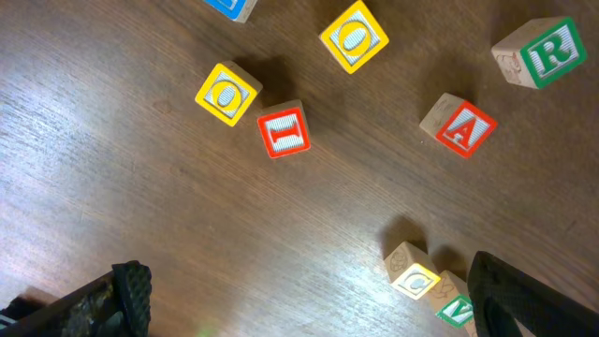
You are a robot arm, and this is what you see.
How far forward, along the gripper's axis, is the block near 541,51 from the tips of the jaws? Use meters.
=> That'd be 0.121 meters.
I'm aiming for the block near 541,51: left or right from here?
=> Right, that's it.
